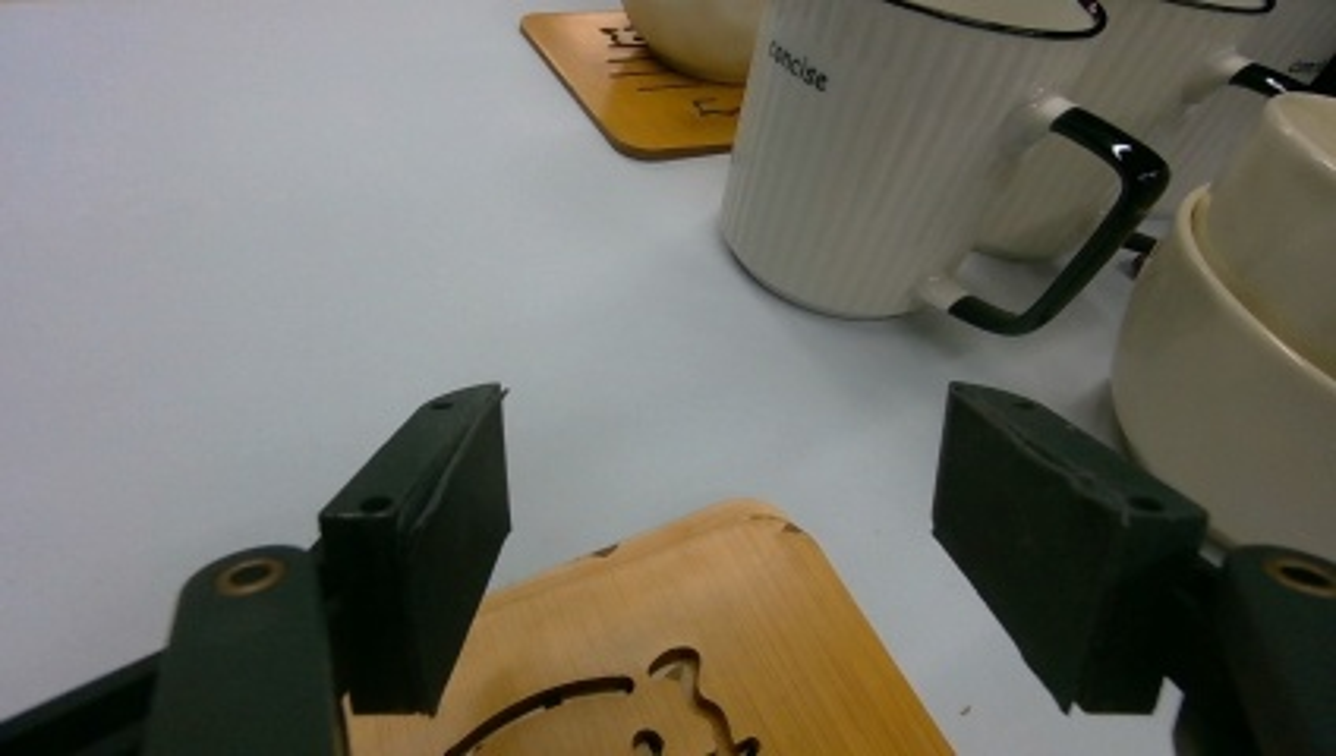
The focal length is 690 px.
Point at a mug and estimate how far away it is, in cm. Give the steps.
Pixel: (902, 102)
Edge pixels: (732, 166), (1164, 166)
Apparent span = 1164 - 732 = 432 px
Actual span: about 11.5 cm
Distance from the camera = focal length * actual span / apparent span = 690 * 11.5 / 432 = 18.4 cm
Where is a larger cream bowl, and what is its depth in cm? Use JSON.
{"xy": [1220, 401], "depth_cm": 15.7}
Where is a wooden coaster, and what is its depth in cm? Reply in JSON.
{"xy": [666, 114], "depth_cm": 29.8}
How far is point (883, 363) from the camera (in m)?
0.22
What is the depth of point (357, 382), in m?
0.18
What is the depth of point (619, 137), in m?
0.28
